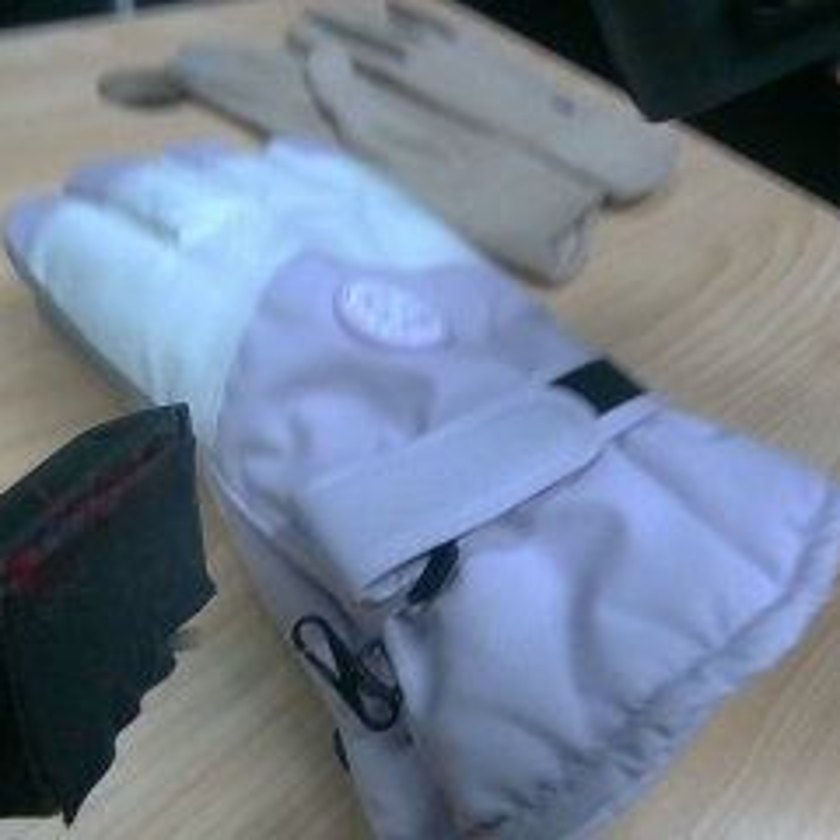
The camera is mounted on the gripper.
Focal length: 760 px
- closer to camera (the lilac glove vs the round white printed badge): lilac glove
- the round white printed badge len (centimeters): 2.8
